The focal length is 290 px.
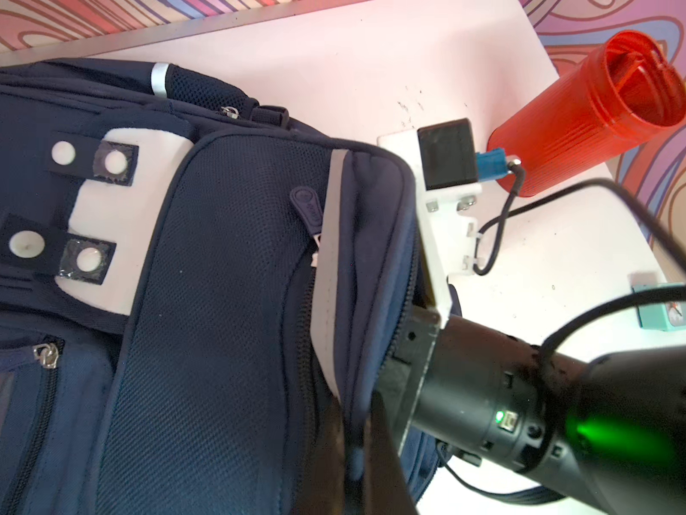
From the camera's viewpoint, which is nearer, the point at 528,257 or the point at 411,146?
the point at 411,146

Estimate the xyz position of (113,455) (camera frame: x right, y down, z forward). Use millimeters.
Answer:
(-106, 85, 132)

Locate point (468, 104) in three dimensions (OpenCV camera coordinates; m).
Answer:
(0.183, -0.209, 0.418)

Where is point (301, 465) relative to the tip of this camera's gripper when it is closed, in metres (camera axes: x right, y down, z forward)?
(-0.017, 0.035, 0.030)

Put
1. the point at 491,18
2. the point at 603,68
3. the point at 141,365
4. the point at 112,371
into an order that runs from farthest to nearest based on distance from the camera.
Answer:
the point at 491,18
the point at 603,68
the point at 112,371
the point at 141,365

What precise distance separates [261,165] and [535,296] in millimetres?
387

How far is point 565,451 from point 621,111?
29.0cm

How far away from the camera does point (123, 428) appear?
135mm

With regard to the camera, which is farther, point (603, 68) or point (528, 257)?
point (528, 257)

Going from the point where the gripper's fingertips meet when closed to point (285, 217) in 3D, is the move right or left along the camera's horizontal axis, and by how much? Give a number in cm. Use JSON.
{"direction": "left", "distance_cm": 3.1}

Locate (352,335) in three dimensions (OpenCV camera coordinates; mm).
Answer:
(3, 23, 93)

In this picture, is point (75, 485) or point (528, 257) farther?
point (528, 257)

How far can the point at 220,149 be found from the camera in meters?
0.182

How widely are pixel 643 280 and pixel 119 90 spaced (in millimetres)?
683

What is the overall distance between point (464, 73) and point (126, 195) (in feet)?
1.498

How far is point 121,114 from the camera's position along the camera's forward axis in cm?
20.3

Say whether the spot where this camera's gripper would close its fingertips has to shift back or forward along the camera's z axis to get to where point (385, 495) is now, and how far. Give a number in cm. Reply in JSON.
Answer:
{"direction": "back", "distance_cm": 3.6}

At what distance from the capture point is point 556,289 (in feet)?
1.307

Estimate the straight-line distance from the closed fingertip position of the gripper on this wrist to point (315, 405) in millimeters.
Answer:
39

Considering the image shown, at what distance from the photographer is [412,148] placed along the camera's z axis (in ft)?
0.476

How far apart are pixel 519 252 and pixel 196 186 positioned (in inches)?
15.61

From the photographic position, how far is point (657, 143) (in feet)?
1.467

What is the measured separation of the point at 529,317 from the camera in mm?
380

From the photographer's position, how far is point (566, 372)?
126 millimetres

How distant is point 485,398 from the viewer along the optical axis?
12.4 centimetres

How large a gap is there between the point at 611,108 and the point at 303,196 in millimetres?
303

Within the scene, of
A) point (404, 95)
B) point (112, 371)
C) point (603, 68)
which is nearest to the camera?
point (112, 371)
